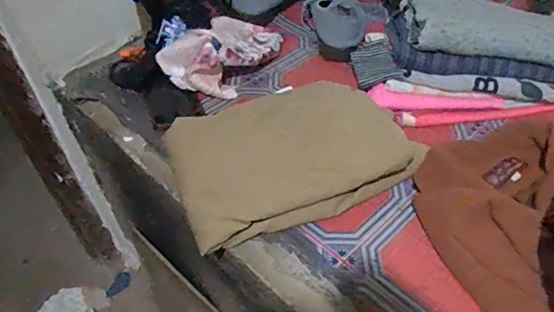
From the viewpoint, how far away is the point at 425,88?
2.355 feet

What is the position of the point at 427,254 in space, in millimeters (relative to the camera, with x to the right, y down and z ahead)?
(179, 117, 544)

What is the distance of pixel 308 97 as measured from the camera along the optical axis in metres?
0.643

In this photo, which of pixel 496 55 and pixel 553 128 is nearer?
pixel 553 128

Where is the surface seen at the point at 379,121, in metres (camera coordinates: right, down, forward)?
(0.138, -0.046, 0.613)

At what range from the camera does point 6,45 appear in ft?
2.633

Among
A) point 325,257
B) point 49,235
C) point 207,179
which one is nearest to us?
point 325,257

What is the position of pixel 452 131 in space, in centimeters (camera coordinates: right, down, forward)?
(27.4, -3.8, 71.0)

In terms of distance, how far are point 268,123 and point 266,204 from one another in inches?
4.52

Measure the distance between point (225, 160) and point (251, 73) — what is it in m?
0.228

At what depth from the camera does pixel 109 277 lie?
1228mm

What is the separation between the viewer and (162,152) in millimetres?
656

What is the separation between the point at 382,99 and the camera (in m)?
0.705

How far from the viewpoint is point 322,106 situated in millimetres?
627

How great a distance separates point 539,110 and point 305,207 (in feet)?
1.430

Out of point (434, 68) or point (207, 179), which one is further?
point (434, 68)

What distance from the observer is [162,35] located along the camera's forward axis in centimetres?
78.7

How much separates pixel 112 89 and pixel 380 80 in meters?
0.432

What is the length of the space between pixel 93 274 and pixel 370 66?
35.41 inches

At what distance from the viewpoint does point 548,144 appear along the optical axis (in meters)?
0.611

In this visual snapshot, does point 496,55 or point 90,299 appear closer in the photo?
point 496,55

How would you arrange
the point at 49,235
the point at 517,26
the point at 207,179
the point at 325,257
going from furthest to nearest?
the point at 49,235, the point at 517,26, the point at 207,179, the point at 325,257

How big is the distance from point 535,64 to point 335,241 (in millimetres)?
426
